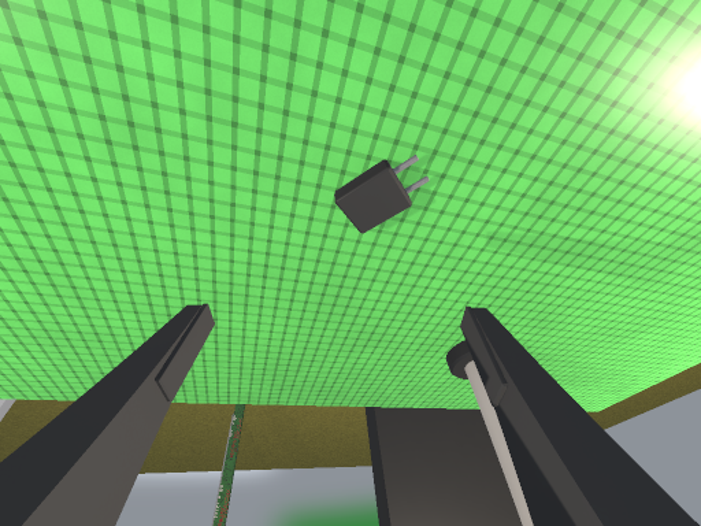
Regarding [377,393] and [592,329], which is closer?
[592,329]

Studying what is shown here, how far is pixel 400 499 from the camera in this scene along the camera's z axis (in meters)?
1.150

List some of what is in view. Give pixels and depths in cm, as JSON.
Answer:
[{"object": "plug", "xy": [375, 195], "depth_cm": 21.0}]

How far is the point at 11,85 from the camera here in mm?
161

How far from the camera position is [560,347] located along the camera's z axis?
1.398 feet

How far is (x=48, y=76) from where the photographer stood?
0.159 meters

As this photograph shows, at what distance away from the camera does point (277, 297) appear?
0.980 ft

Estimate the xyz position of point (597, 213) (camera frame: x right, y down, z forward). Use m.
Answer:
(0.217, -0.044, 0.259)

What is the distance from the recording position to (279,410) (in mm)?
2463

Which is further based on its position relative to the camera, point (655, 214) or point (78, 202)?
point (655, 214)

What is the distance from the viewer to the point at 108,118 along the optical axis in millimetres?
176

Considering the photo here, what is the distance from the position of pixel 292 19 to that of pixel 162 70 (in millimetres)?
76

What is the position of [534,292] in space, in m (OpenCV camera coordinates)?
(0.206, 0.033, 0.331)

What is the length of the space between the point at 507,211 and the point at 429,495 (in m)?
1.365

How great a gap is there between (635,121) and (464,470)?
4.960 ft

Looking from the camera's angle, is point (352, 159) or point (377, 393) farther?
point (377, 393)

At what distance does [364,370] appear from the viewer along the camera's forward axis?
42.2 cm

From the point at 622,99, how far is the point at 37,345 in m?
0.565
